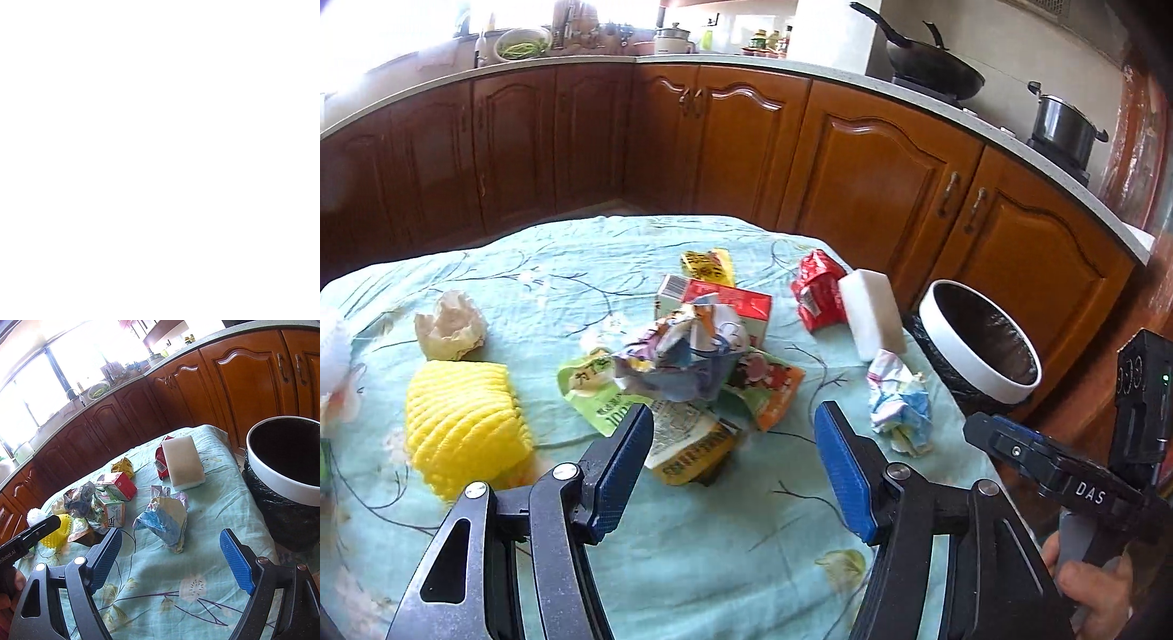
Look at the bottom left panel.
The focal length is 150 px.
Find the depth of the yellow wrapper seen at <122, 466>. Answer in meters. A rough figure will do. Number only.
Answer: 0.31
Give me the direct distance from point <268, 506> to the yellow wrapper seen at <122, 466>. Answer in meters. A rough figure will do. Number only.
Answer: 0.27
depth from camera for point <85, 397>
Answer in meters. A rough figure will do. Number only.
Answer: 1.53
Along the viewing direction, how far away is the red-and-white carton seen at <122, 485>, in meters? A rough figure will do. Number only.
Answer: 0.27
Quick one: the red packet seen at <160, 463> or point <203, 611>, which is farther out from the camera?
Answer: red packet seen at <160, 463>
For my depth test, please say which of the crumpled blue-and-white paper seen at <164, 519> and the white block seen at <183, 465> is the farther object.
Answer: white block
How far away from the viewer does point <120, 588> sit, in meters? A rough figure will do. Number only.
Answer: 0.15
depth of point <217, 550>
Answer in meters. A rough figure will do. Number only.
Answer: 0.14
